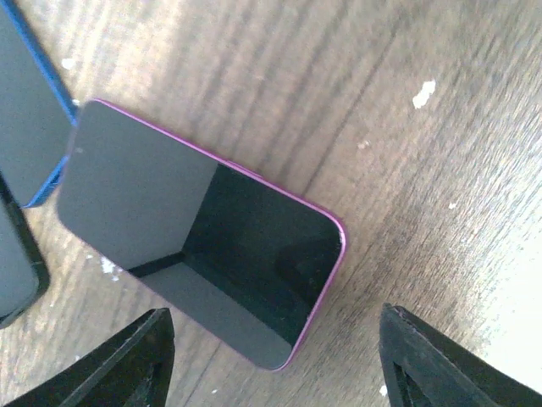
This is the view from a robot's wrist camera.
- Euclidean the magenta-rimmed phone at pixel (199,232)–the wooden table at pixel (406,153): 9.2 centimetres
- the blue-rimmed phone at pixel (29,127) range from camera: 18.8 centimetres
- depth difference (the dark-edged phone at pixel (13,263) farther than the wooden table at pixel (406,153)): 8.4 centimetres
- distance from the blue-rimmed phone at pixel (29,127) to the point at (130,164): 7.9 centimetres
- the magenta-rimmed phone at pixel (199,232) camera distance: 14.9 centimetres
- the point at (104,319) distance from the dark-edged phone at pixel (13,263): 7.3 centimetres
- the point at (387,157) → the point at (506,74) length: 4.3 centimetres
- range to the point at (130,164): 16.2 centimetres
